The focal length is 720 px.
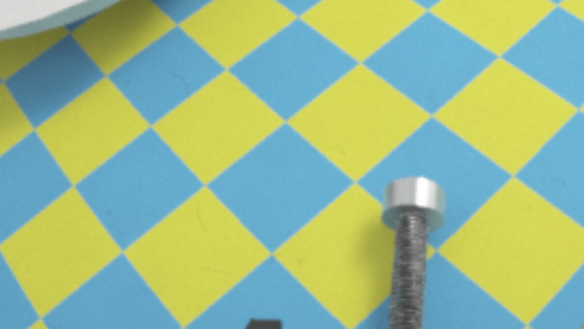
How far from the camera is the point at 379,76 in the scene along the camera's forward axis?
20.4 centimetres

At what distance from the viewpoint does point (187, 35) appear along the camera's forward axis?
228 mm

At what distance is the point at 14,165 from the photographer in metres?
0.212

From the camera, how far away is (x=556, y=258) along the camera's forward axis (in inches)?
6.44

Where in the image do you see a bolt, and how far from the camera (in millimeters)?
[412, 224], 165 millimeters

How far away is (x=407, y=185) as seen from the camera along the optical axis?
16.6 cm
